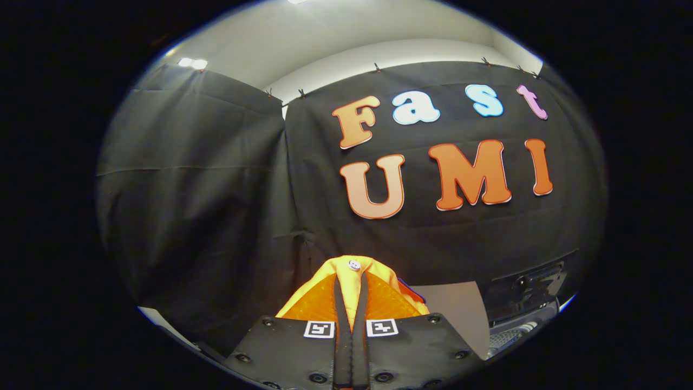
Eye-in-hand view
Input: Estimate the camera's range to the spot at pixel [455, 239]. [metres] Round it.
Output: about 0.66 meters
Input: Of the two, the spot at pixel [307, 266] and the spot at pixel [253, 121], which is closest to the camera?
Output: the spot at pixel [253, 121]
Input: Work out how far the spot at pixel [479, 264] is from the camera's viewpoint. [metres] Round it.
Output: about 0.61 meters
Input: Looking at this photo, what's the depth of the spot at pixel [354, 145] (metres)? Round it.
Output: about 0.83 meters
Input: What's the spatial distance between the spot at pixel [222, 219] and the spot at pixel [408, 219] (metres)? Round it.
Output: about 0.76 meters
Input: The spot at pixel [222, 219] nearer to the lens than the spot at pixel [408, 219]? Return a boolean.
Output: true
